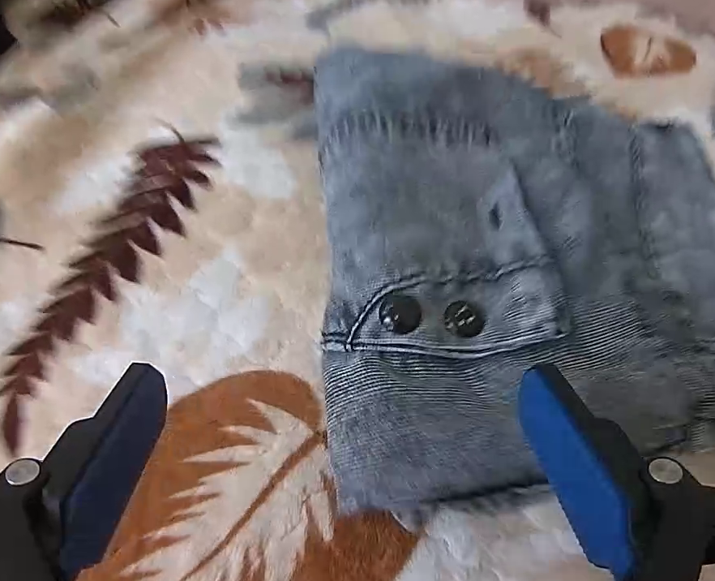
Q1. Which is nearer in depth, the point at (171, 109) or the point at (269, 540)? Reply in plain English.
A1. In this photo, of the point at (171, 109) and the point at (269, 540), the one closer to the camera is the point at (269, 540).

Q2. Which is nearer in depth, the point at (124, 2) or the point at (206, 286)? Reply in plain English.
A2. In this photo, of the point at (124, 2) and the point at (206, 286), the one closer to the camera is the point at (206, 286).

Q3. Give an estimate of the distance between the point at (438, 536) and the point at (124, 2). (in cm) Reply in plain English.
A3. As the crow flies, the point at (438, 536) to the point at (124, 2) is 56.2 cm.

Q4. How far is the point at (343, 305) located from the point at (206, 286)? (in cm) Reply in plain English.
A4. The distance separating the point at (343, 305) and the point at (206, 286) is roughly 9.3 cm.

